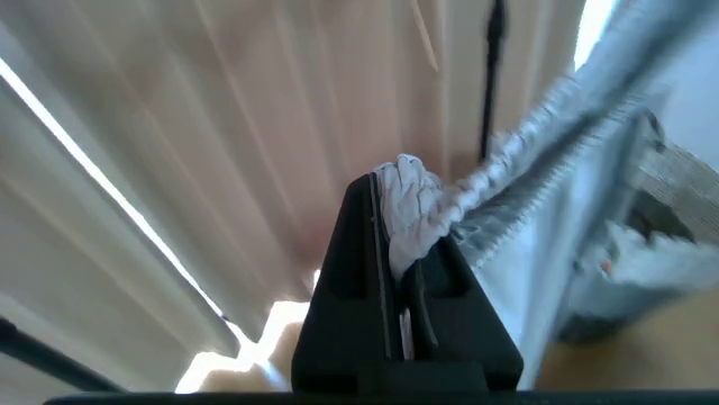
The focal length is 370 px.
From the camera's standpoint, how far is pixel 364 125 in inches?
35.79

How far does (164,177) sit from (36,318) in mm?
352

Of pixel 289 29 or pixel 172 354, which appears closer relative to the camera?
pixel 289 29

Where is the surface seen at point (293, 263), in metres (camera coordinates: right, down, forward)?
(-0.179, 0.177, 1.031)

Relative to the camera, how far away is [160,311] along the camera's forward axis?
874mm

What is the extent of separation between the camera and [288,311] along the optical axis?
114.1 centimetres

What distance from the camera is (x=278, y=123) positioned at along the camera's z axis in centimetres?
76.9

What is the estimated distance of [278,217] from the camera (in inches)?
35.94

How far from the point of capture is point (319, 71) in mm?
757

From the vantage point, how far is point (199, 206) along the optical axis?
0.782 m

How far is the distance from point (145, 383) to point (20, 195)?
0.588 meters

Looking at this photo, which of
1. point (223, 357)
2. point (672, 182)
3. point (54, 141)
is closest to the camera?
point (54, 141)

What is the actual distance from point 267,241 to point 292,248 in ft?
0.304

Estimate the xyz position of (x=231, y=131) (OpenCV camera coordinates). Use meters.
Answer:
(-0.246, -0.138, 0.718)

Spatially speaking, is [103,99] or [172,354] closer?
[103,99]

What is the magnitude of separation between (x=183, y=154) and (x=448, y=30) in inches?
26.55

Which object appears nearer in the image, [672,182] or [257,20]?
[257,20]

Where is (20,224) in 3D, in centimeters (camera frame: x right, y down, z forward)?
(-56.6, 4.0, 60.9)

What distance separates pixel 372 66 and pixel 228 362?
36.35 inches

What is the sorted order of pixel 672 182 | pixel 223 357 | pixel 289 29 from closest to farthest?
pixel 289 29
pixel 672 182
pixel 223 357

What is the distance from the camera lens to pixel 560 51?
3.943ft

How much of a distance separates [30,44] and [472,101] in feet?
3.269

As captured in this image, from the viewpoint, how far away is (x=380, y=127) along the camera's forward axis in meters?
0.936
